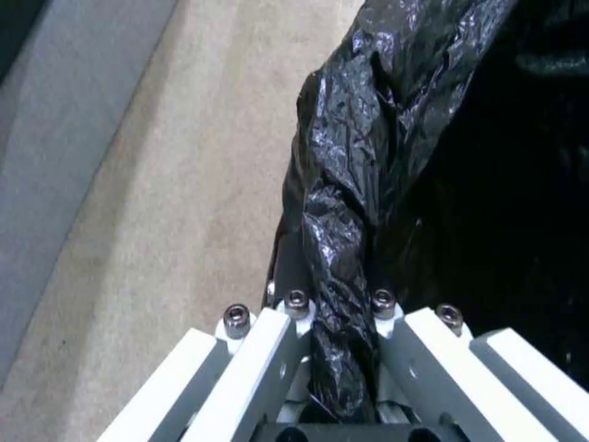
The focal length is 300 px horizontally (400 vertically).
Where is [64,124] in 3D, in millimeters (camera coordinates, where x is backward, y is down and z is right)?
(-433, -108, -337)

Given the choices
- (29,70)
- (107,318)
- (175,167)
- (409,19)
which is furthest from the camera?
(175,167)

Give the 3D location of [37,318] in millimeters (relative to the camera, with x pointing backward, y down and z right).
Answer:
(-442, 105, -384)

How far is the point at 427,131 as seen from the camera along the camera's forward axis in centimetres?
11.6

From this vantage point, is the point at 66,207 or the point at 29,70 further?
the point at 66,207

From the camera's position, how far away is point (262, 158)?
498 mm

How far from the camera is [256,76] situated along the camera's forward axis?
1.822 ft

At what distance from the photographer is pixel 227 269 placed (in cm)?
44.3

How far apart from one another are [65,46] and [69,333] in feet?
0.990

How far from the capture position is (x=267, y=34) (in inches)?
23.05

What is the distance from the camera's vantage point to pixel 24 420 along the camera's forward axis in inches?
15.70

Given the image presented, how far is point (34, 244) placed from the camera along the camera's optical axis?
0.423 metres

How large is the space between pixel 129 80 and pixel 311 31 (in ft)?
1.131

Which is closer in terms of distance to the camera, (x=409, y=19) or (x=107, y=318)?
(x=409, y=19)

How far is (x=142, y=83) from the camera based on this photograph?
0.575 metres

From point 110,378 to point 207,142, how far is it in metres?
0.303

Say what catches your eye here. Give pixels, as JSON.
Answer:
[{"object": "trash bin", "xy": [367, 153]}]

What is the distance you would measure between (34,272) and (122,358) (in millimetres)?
163
